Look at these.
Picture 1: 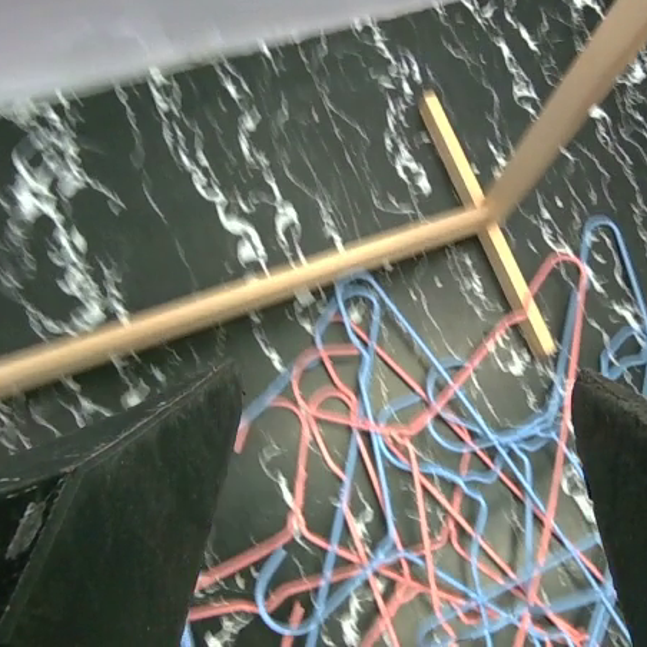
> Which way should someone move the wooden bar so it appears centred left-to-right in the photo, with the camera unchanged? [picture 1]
Right.
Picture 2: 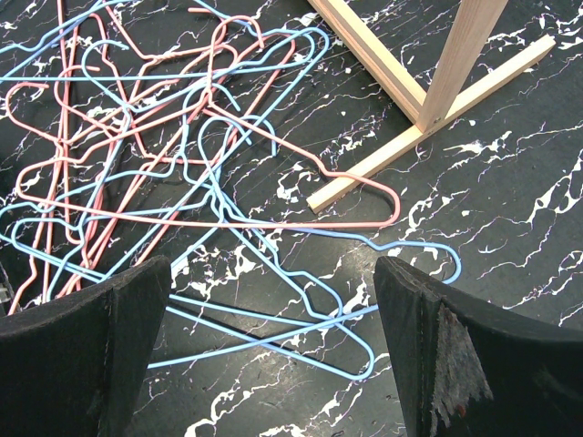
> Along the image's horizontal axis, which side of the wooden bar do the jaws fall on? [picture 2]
Left.
